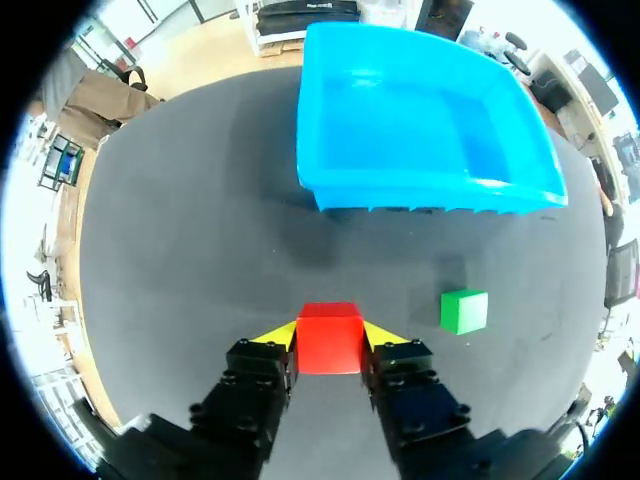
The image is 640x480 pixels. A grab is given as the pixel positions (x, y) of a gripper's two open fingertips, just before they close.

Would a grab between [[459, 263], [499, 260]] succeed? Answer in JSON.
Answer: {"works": false, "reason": "misses"}

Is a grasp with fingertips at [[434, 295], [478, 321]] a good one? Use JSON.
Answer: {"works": true}

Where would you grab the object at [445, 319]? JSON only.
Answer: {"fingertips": [[437, 354], [478, 263]]}

